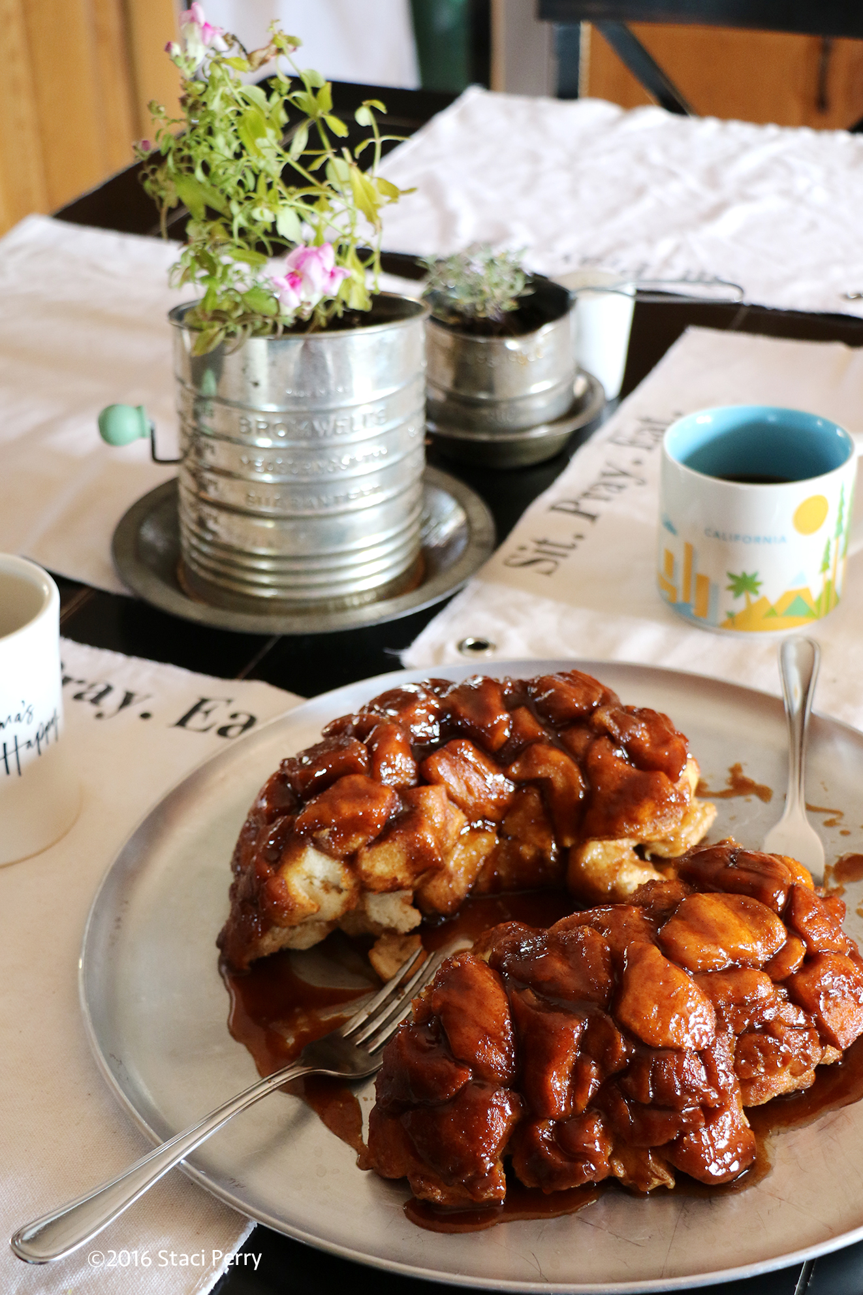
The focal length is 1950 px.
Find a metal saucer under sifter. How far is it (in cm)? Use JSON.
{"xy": [440, 563], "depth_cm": 102.3}
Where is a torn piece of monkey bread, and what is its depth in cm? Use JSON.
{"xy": [459, 810], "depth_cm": 76.0}
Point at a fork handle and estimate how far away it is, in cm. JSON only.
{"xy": [132, 1181], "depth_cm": 63.5}
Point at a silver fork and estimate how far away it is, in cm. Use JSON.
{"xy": [313, 1058], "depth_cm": 69.7}
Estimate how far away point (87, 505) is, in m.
1.12
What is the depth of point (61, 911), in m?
0.80
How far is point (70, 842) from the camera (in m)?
0.84
